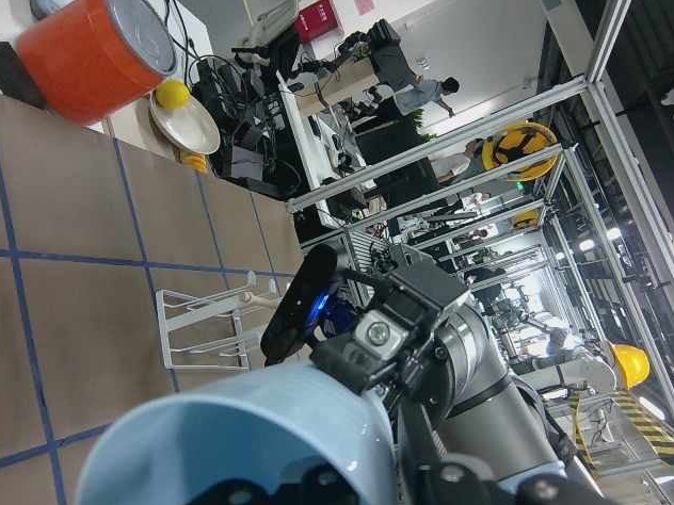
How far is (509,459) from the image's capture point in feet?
1.16

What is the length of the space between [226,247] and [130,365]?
395 millimetres

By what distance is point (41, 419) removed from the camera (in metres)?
0.57

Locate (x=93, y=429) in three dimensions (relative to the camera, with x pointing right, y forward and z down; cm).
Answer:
(-30.5, 62.6, 22.2)

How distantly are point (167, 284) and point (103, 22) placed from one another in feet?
1.34

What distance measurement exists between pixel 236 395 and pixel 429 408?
177 mm

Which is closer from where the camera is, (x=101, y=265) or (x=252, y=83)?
(x=101, y=265)

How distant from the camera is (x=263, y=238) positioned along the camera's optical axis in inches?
48.73

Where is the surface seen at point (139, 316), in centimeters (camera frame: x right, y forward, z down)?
(-30.1, 76.5, 9.8)

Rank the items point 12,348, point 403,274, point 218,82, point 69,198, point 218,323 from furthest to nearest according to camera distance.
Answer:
1. point 218,82
2. point 218,323
3. point 69,198
4. point 12,348
5. point 403,274

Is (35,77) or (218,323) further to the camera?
(218,323)

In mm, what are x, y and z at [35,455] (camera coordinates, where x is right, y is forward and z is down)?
(-331, 550, 223)

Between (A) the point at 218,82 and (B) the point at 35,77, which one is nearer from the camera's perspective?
(B) the point at 35,77

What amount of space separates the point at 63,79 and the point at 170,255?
317 millimetres

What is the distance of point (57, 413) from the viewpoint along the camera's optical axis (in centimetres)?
58.9

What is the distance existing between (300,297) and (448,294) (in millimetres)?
110

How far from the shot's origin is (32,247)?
635 millimetres

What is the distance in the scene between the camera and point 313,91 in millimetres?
2029

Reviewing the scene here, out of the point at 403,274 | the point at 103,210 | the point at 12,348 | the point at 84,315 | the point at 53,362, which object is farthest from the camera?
the point at 103,210

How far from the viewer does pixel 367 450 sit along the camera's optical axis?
131 millimetres

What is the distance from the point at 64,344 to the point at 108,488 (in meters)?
0.56

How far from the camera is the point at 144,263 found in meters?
0.82

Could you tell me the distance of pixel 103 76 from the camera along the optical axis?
757 millimetres
